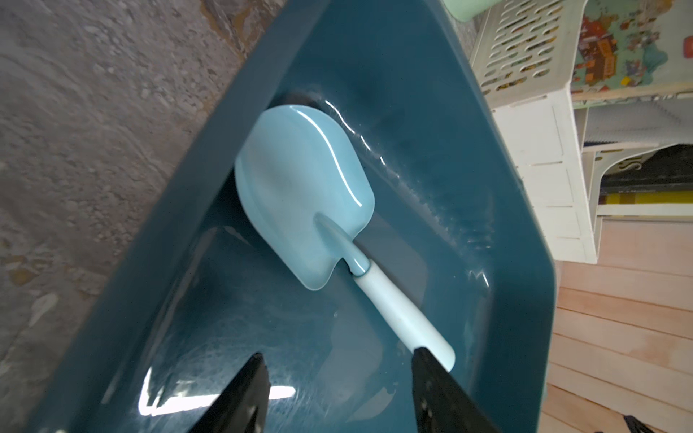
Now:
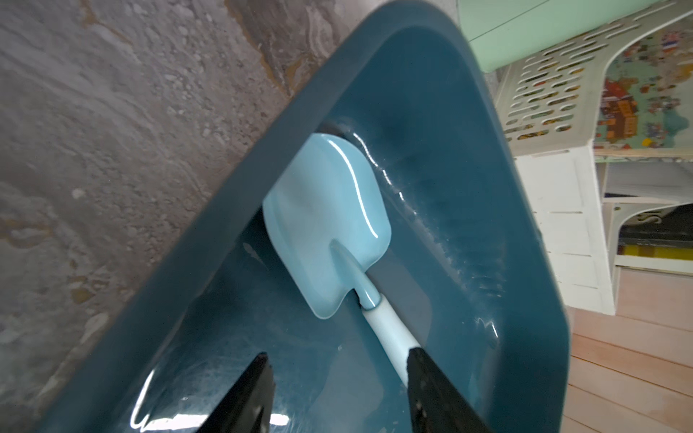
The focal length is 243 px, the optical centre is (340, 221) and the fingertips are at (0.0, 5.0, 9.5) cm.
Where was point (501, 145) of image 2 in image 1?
[477, 98]
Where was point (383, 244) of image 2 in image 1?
[368, 211]
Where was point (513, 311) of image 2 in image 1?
[502, 261]
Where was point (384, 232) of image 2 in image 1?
[368, 199]
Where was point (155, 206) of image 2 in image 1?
[95, 177]
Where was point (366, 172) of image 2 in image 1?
[342, 141]
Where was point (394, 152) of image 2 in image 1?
[369, 116]
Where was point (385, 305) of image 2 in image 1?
[376, 270]
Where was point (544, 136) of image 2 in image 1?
[522, 84]
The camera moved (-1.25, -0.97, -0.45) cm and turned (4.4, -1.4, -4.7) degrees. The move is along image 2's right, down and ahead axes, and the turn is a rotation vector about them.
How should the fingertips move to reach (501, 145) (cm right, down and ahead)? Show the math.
Match in image 1: (477, 98)
Lens distortion: small, but non-square pixels can throw off triangulation
Estimated depth ≈ 12.6 cm
Right of the camera ≈ 8.4 cm
Down from the camera ≈ -3.7 cm
From the fingertips = (right, down, depth) − fingertips = (8.4, -3.7, 12.6) − (0.0, 5.0, 9.5) = (8.4, -8.7, 3.1) cm
Is that point where the fingertips would close? no
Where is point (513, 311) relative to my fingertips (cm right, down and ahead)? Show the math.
Match in image 1: (502, 261)
Lens distortion: small, but non-square pixels can throw off triangulation
Estimated depth ≈ 23.5 cm
Right of the camera ≈ 16.7 cm
Down from the camera ≈ 8.2 cm
From the fingertips = (right, down, depth) − fingertips = (16.7, 8.2, 23.5) − (0.0, 5.0, 9.5) = (16.7, 3.2, 14.0) cm
Is that point where the fingertips would close? no
